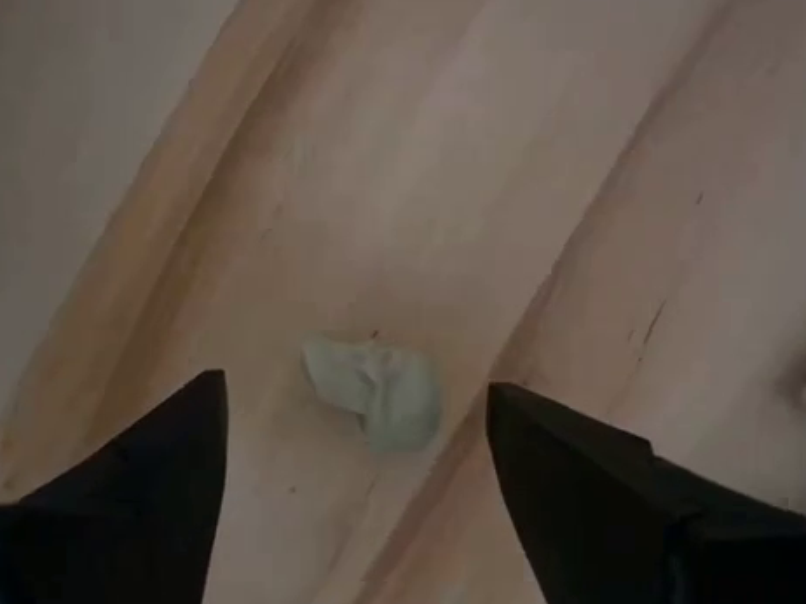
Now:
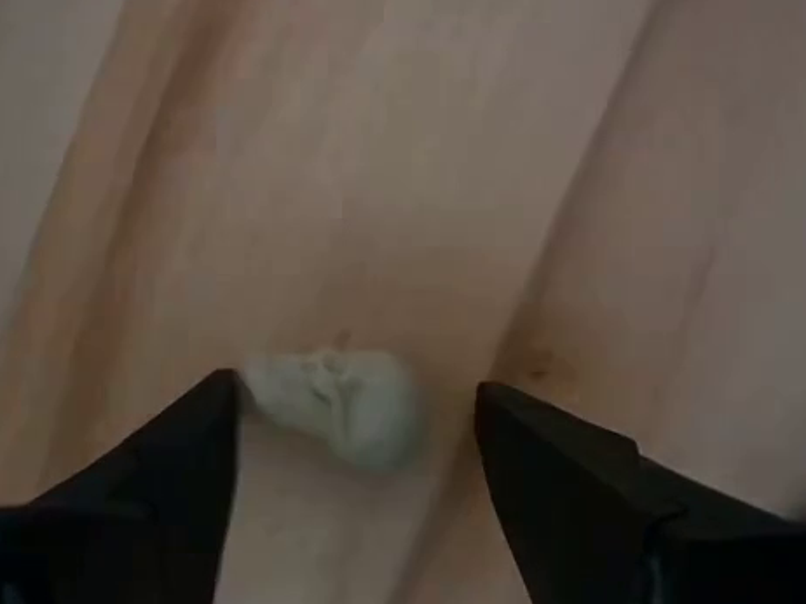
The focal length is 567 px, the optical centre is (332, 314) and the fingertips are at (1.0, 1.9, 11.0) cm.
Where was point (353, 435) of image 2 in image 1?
[390, 415]
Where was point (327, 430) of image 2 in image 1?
[366, 409]
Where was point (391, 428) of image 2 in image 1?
[420, 411]
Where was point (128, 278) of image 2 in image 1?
[196, 261]
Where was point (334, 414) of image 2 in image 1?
[376, 396]
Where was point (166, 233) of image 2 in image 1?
[237, 224]
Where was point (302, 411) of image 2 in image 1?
[346, 391]
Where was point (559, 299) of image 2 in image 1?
[551, 322]
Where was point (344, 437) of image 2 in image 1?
[383, 416]
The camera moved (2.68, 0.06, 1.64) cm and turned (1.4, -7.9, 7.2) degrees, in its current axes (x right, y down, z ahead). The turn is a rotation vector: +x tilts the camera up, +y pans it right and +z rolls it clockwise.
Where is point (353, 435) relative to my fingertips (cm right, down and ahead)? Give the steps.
In image 1: (390, 415)
Lens distortion: small
With the camera's turn undone = (390, 415) rotated by (-1.4, 7.9, -7.2) degrees = (485, 419)
Shift in x = 485 - 353 = 132 px
Pixels from centre = 485 - 332 = 153 px
Depth = (focal length * move right - pixels from centre * move ahead) / shift = (567 * 2.68 - 153 * 1.64) / 132 = (1519.56 - 250.92) / 132 = 1268.64 / 132 = 9.6 cm
Right of the camera = (x - centre x) * depth / focal length = (353 - 332) * 9.6 / 567 = 0.4 cm
Down from the camera = (y - centre y) * depth / focal length = (435 - 314) * 9.6 / 567 = 2.0 cm
From the fingertips = (right, down, depth) - fingertips = (0.4, 2.0, 9.6) - (1.0, 1.9, 11.0) = (-0.6, 0.1, -1.4) cm
Between the fingers? yes
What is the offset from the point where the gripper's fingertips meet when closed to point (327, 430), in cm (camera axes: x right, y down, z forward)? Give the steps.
In image 1: (366, 409)
Lens distortion: small
With the camera's turn undone = (366, 409) rotated by (-1.4, 7.9, -7.2) degrees = (459, 415)
Shift in x = 459 - 327 = 132 px
Pixels from centre = 459 - 332 = 127 px
Depth = (focal length * move right - pixels from centre * move ahead) / shift = (567 * 2.68 - 127 * 1.64) / 132 = (1519.56 - 208.28) / 132 = 1311.28 / 132 = 9.9 cm
Right of the camera = (x - centre x) * depth / focal length = (327 - 332) * 9.9 / 567 = -0.1 cm
Down from the camera = (y - centre y) * depth / focal length = (430 - 314) * 9.9 / 567 = 2.0 cm
From the fingertips = (right, down, depth) - fingertips = (-0.1, 2.0, 9.9) - (1.0, 1.9, 11.0) = (-1.1, 0.1, -1.1) cm
Between the fingers? yes
